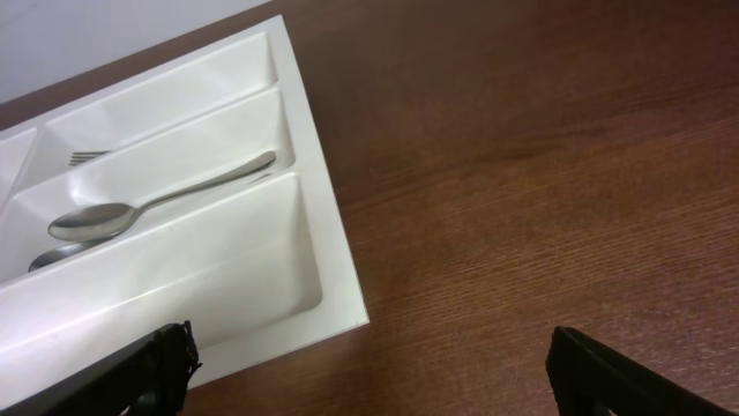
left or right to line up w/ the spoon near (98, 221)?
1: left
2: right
1

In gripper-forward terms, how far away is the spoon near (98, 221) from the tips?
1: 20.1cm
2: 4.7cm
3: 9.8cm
1

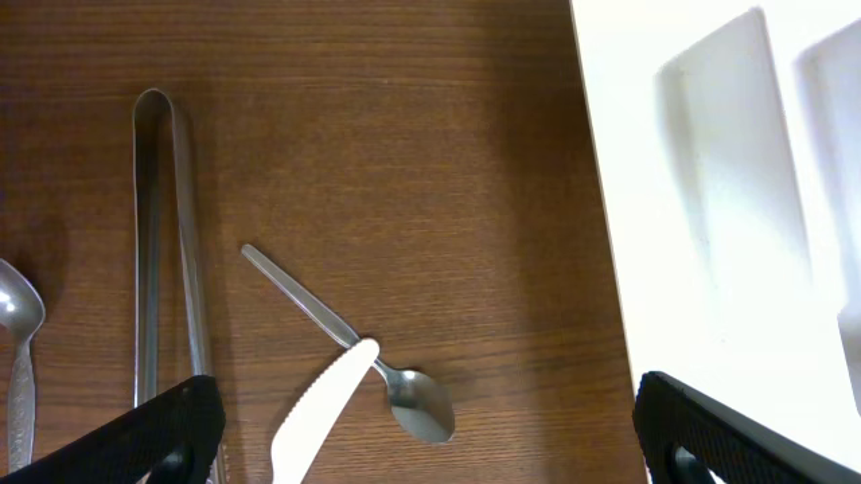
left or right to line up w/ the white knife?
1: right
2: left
2

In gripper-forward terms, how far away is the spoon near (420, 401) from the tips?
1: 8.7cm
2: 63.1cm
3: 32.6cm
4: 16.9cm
1

